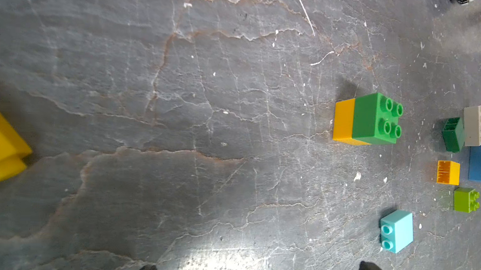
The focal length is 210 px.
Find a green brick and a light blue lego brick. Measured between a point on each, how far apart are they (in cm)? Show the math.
Green brick: at (377, 111), depth ~ 15.3 cm
Light blue lego brick: at (396, 223), depth ~ 21.9 cm
Offset across the image ~ 11.2 cm
Depth offset = 21.9 - 15.3 = 6.6 cm
Total distance = sqrt(offset across the image**2 + depth offset**2) = sqrt(11.2**2 + 6.6**2) = 13.0 cm
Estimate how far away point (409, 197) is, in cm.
26.4
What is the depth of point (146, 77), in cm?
10.8
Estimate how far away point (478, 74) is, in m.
0.407
